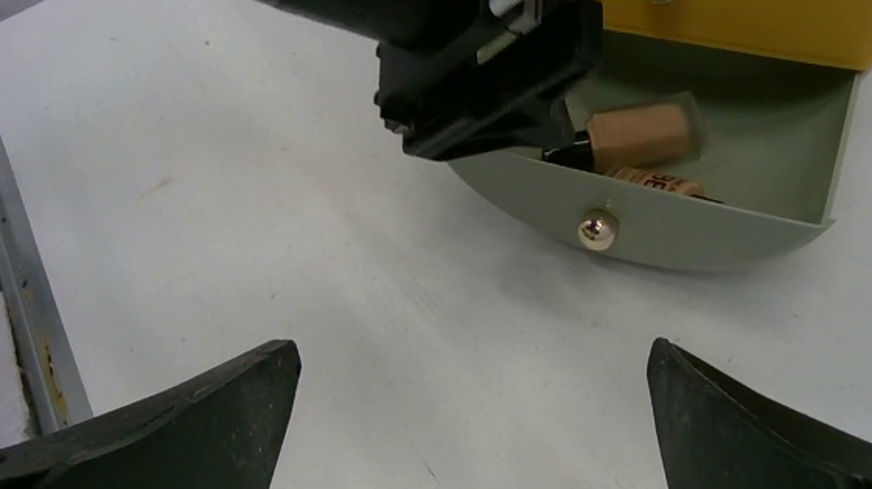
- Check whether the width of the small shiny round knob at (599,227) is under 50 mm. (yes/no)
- yes
